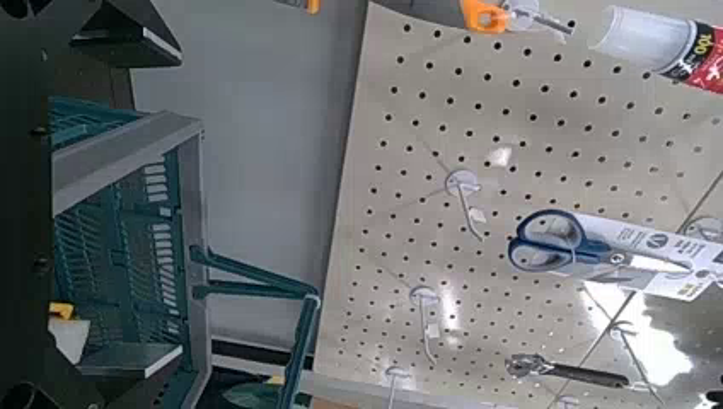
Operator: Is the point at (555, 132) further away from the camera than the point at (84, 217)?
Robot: yep
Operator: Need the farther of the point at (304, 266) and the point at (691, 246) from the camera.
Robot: the point at (304, 266)
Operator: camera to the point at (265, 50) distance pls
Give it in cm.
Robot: 39.1 cm
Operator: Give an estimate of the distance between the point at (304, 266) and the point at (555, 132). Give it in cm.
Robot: 36.1 cm
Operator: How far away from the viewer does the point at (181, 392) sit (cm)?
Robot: 38.8 cm
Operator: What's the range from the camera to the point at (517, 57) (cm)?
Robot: 34.8 cm
